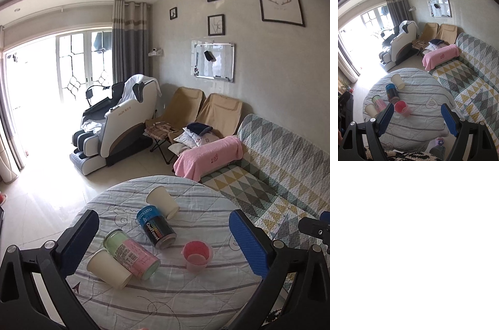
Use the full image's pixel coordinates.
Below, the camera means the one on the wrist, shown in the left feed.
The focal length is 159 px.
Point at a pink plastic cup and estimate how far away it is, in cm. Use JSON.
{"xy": [197, 255], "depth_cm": 35.6}
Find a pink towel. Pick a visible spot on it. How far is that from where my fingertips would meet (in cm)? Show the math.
Where the fingertips would meet: at (162, 206), depth ≈ 13.1 cm
Pink towel: at (207, 156), depth ≈ 109.7 cm
Ahead = object depth − fingertip depth = 109.7 − 13.1 = 96.6 cm
Right of the fingertips ≈ 31.8 cm
Down from the fingertips ≈ -9.5 cm
Total distance = √(ahead² + right² + down²) = √(96.6² + 31.8² + (-9.5)²) = 102.1 cm
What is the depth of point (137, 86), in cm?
184.8
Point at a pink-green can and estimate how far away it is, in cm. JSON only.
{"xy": [131, 253], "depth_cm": 30.5}
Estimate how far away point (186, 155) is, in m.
1.093
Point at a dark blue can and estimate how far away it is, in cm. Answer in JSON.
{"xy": [156, 230], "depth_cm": 36.9}
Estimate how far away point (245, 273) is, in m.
0.293
